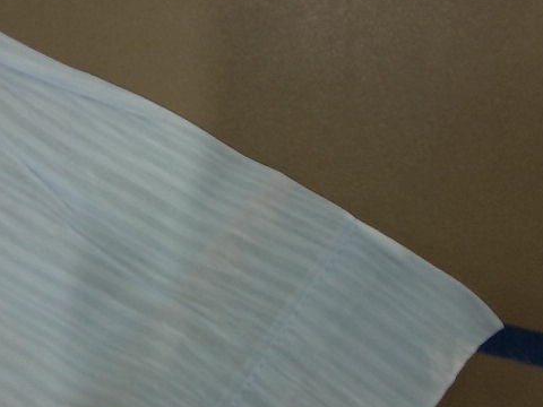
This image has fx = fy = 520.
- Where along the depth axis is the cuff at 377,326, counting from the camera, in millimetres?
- 153 mm.
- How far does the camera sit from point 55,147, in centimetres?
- 15.3 cm.
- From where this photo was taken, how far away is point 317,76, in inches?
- 6.1 in.
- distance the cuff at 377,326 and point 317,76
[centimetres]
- 7.5 cm.
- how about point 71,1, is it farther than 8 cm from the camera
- Yep.
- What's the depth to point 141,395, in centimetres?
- 15.1 cm.
